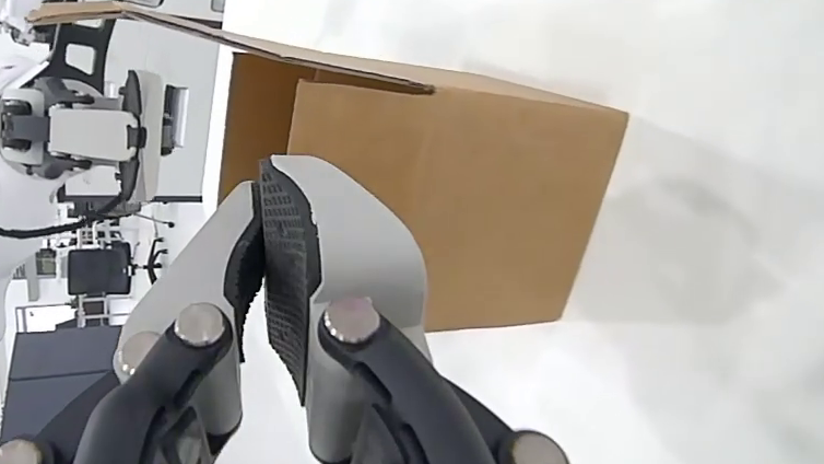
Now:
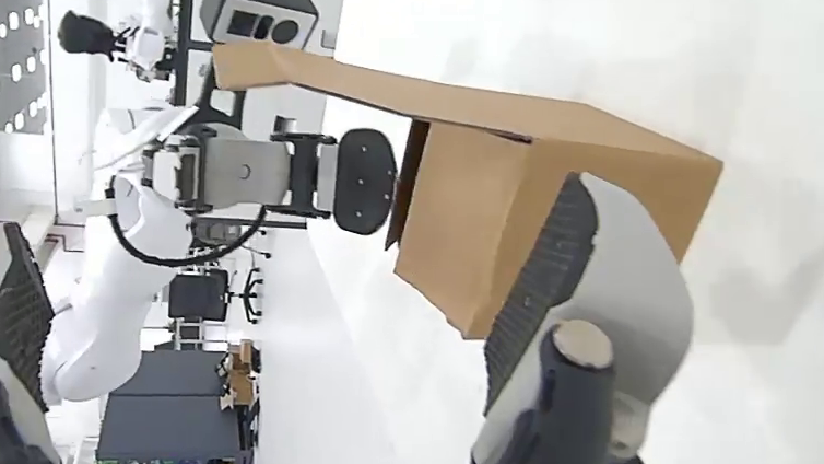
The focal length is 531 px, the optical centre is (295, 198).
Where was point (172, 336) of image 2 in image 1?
[74, 313]
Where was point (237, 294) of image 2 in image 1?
[141, 266]
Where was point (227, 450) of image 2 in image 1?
hidden
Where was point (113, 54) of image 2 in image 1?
out of view
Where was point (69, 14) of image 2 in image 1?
out of view
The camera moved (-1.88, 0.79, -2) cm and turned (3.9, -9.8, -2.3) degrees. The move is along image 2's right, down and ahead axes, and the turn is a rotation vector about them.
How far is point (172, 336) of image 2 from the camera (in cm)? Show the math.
Match in image 1: (74, 313)
Lens distortion: small
With the camera's turn undone = (74, 313) rotated by (-3.9, 9.8, 2.3) degrees = (167, 337)
Parallax in x = 167 - 172 = -5 px, too small to triangulate
Depth by eye: about 487.7 cm
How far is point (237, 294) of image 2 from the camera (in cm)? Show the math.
Match in image 1: (141, 266)
Lens distortion: small
With the camera's turn undone = (141, 266) rotated by (-3.9, 9.8, 2.3) degrees = (231, 296)
Parallax in x = 231 - 237 = -6 px, too small to triangulate
Depth by eye: about 461.0 cm
